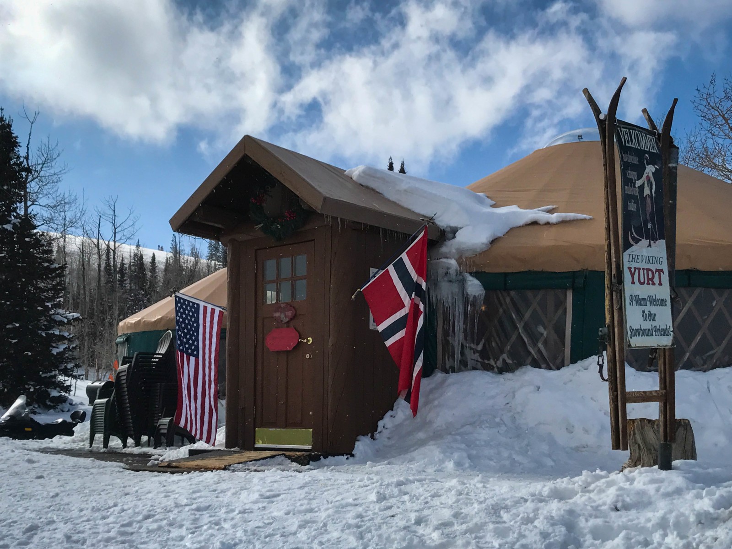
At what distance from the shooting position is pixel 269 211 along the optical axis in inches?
246

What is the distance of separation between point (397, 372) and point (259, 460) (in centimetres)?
167

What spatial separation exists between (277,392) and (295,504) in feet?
8.76

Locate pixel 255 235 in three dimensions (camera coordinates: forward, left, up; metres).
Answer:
(6.42, 1.10, 0.39)

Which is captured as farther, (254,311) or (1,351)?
(1,351)

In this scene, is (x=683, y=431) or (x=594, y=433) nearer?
(x=683, y=431)

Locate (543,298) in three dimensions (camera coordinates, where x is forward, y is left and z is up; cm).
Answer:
(618, -170, -23)

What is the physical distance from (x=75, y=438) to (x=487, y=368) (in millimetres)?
5230

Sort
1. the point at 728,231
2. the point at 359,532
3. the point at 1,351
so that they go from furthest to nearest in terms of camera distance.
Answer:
the point at 1,351 → the point at 728,231 → the point at 359,532

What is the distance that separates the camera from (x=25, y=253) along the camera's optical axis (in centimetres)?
1273

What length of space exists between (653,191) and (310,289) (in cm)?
308

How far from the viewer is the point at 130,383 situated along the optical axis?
271 inches

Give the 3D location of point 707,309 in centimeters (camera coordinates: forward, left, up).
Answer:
(589, -310, -31)

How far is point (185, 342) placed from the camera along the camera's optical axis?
6121 millimetres

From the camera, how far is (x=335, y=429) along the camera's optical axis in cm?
548

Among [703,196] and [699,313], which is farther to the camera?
[703,196]

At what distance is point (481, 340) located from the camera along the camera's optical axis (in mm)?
6336

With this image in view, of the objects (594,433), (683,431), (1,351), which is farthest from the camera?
(1,351)

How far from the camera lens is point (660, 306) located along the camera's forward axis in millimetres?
3646

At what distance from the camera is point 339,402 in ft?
18.0

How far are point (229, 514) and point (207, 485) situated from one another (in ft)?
2.90

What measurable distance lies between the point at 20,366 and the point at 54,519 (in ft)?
33.3

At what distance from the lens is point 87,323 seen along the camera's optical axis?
28.4 m
